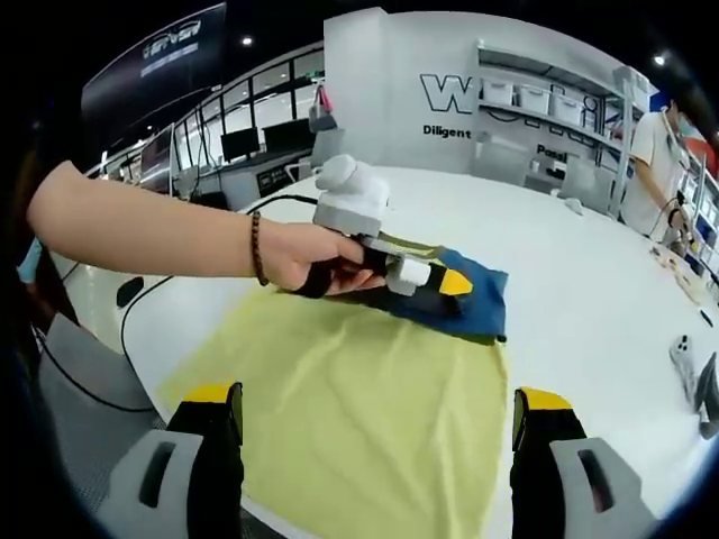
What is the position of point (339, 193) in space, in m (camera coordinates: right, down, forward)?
(-0.030, -0.081, 0.208)

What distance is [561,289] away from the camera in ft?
1.01

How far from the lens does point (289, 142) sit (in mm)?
2939

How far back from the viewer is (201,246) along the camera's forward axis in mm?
153

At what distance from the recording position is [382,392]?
207 mm

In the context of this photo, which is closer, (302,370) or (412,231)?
(302,370)

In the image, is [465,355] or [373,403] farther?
[465,355]

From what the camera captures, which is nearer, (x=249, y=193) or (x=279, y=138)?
(x=249, y=193)

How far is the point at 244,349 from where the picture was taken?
24.6cm

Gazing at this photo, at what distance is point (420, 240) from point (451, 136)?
7.835 ft

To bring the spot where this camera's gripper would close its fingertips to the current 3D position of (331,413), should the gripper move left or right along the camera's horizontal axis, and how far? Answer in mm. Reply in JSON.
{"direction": "left", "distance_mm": 48}

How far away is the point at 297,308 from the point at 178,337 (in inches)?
7.91

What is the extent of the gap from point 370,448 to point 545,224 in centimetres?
67.2

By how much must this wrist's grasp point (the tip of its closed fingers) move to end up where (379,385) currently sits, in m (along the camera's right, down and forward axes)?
(-0.005, 0.045, 0.085)

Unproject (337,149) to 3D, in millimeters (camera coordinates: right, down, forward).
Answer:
(-326, -1223, 1945)

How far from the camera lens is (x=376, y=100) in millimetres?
2060

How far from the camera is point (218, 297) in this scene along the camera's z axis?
331 mm

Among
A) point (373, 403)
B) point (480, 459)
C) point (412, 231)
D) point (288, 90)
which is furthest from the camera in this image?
point (288, 90)

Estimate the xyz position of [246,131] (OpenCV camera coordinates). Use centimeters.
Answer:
(-157.2, -186.9, 221.6)

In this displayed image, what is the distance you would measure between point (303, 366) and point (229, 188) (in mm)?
2477

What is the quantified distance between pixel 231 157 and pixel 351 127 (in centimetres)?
147.2

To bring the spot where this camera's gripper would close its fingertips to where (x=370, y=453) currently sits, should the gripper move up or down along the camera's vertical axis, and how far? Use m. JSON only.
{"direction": "down", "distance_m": 0.087}

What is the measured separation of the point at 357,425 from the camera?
0.18 meters

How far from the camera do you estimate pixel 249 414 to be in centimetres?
18.2

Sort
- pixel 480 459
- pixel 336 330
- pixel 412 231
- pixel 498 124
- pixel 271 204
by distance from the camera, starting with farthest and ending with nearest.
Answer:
1. pixel 498 124
2. pixel 271 204
3. pixel 412 231
4. pixel 336 330
5. pixel 480 459

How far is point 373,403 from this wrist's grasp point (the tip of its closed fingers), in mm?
90

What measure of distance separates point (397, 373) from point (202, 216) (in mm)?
229
